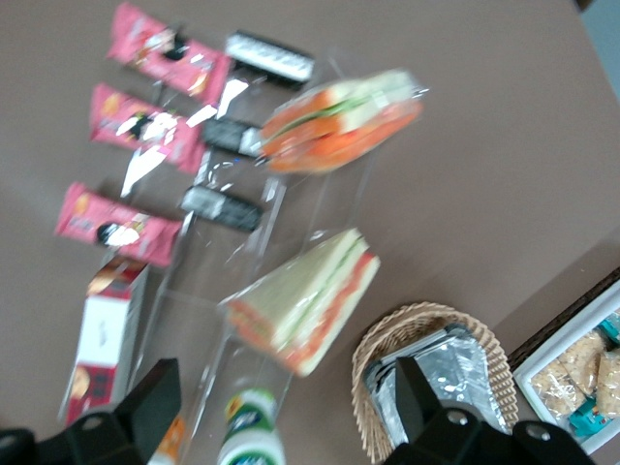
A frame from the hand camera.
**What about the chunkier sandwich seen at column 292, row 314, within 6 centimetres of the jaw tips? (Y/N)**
N

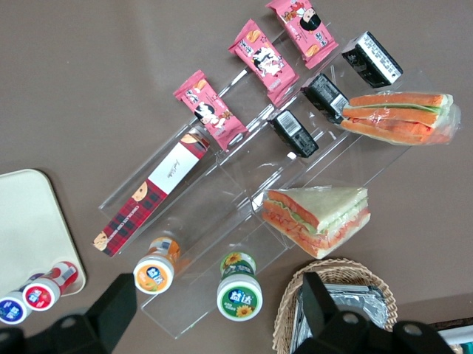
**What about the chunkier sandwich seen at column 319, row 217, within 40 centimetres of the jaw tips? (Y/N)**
Y

